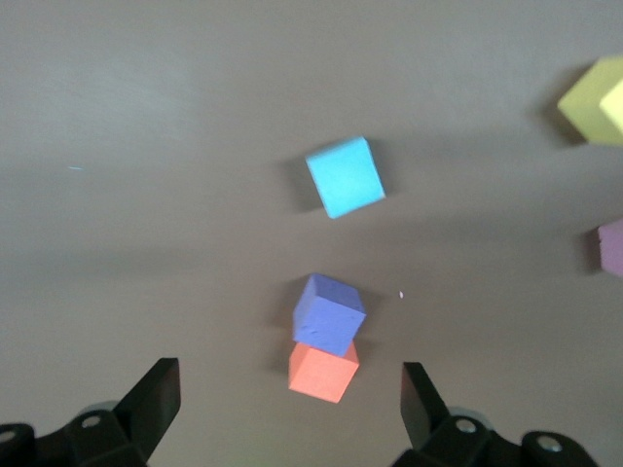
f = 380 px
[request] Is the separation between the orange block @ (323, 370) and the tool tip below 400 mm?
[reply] Yep
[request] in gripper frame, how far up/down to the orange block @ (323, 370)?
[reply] Down: 113 mm
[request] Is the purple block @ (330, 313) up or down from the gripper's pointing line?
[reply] Down
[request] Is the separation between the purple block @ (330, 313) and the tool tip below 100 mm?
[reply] Nope
